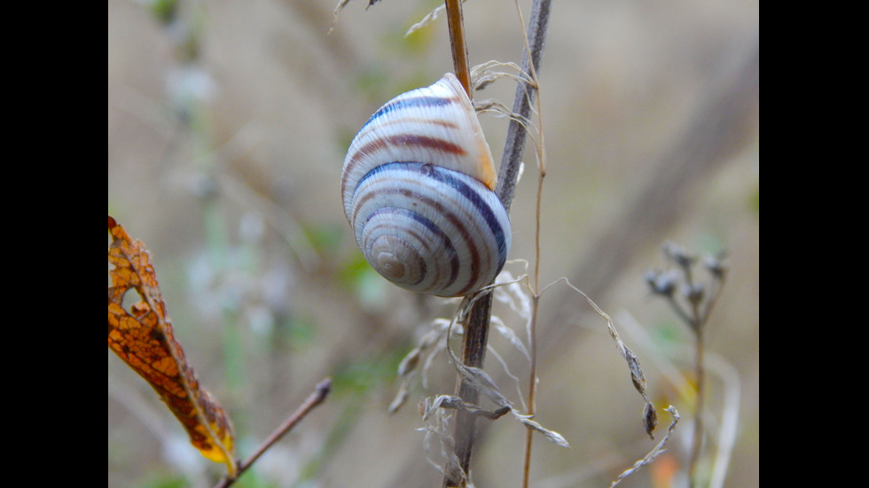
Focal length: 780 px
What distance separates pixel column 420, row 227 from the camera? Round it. Pixel column 420, row 227 sits about 8 cm away.
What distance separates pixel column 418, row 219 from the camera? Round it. Pixel column 418, row 219 sits about 8 cm away.
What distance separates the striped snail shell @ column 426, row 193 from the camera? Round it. The striped snail shell @ column 426, row 193 sits about 8 cm away.
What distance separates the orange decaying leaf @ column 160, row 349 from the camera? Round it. The orange decaying leaf @ column 160, row 349 sits about 7 cm away.
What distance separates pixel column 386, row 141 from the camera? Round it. Pixel column 386, row 141 sits about 8 cm away.
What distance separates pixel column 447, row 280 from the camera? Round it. Pixel column 447, row 280 sits about 8 cm away.
